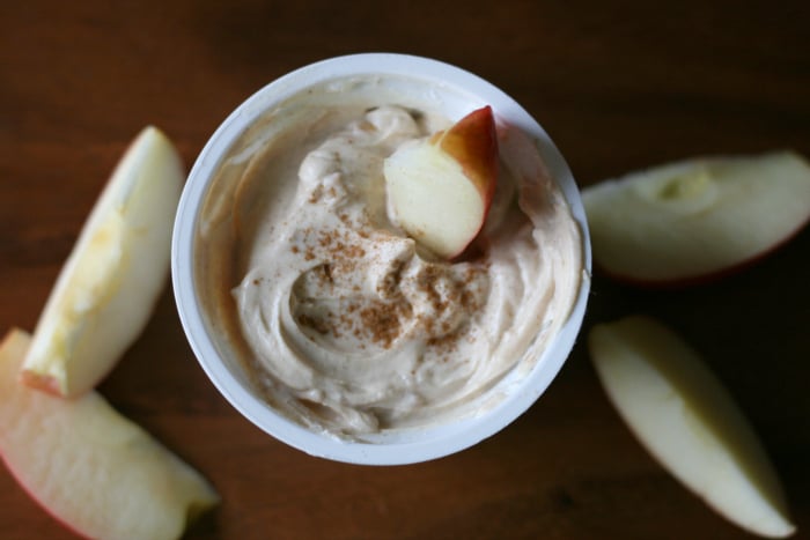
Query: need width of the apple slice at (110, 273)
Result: approx. 2.6cm
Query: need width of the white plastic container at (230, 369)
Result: approx. 9.3cm
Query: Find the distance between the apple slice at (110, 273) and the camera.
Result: approx. 32.7cm
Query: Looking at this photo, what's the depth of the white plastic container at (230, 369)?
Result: approx. 27.6cm
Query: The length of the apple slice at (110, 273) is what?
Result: approx. 7.4cm
